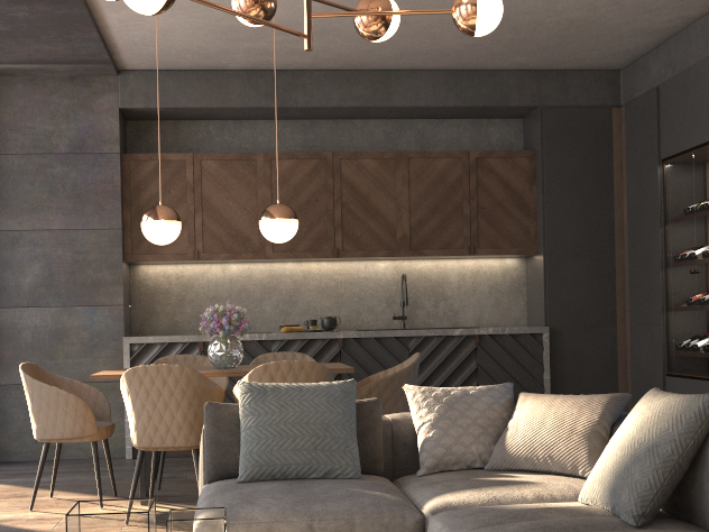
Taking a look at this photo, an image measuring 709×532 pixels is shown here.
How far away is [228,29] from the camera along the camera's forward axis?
22.6ft

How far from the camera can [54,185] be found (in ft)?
25.4

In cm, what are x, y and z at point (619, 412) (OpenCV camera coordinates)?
(111, 61, 415)

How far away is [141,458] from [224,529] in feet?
9.22

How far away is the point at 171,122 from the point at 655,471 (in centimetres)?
613

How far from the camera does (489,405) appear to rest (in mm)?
4385

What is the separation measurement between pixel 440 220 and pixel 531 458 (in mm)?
4313

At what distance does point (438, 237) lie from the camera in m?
8.23

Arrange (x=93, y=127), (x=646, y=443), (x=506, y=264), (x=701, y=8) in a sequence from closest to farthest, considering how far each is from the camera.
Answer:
(x=646, y=443)
(x=701, y=8)
(x=93, y=127)
(x=506, y=264)

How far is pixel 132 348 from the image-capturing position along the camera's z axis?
766 centimetres

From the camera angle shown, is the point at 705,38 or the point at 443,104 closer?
the point at 705,38

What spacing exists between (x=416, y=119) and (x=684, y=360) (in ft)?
9.94

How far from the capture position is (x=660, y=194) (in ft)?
24.9

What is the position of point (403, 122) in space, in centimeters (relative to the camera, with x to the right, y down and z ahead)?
(42, -122, 860)

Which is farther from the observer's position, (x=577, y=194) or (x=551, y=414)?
(x=577, y=194)

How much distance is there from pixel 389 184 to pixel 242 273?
4.72 feet

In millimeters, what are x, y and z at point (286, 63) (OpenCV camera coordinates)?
(-531, -1573, 7826)

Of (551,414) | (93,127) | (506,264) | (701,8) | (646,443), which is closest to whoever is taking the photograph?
(646,443)

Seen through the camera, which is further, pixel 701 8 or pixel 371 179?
pixel 371 179

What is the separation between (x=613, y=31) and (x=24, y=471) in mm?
5284

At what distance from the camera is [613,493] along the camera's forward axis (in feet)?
10.4

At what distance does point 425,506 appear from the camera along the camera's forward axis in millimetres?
3697

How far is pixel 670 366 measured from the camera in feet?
24.4
